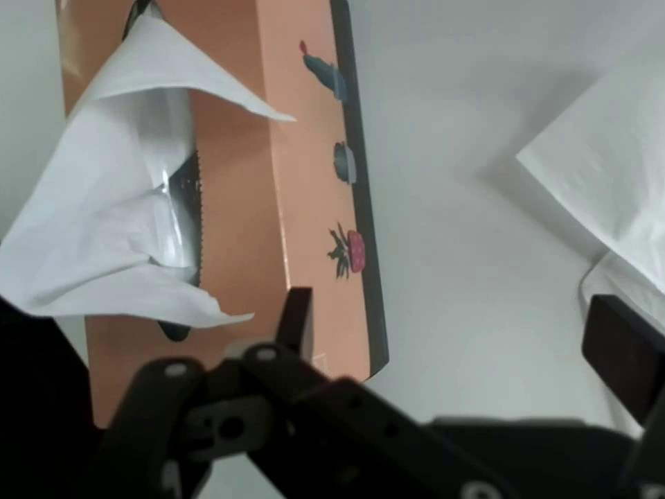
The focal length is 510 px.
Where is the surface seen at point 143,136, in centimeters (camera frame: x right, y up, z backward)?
(-7.4, 4.4, -20.4)

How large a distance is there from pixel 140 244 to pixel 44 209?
0.043 m

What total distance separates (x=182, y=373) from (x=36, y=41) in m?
0.443

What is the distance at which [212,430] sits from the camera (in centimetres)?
11.2

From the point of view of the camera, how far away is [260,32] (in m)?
0.218

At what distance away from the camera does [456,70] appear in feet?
0.991

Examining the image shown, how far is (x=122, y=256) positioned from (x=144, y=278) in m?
0.013

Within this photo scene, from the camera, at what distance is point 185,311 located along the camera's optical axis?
0.207m

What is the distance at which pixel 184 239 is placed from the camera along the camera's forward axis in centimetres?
22.6

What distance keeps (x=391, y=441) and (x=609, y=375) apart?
0.306ft

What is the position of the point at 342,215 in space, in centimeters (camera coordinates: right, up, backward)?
(0.6, 1.8, -27.4)

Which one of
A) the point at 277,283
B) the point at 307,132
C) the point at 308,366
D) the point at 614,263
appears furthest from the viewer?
the point at 614,263

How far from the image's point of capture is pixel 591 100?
27.4 centimetres

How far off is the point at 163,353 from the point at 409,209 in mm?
164

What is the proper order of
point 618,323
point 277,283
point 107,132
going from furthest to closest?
point 277,283
point 107,132
point 618,323

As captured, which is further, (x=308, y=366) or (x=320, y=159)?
(x=320, y=159)

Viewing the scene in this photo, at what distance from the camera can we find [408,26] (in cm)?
31.4

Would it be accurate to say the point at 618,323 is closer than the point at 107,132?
Yes

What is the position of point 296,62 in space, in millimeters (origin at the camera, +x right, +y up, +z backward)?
(-17, 90, -246)

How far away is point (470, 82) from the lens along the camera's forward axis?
29.9 cm

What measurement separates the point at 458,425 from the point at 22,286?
0.150m

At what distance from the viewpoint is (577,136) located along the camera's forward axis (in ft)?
0.908
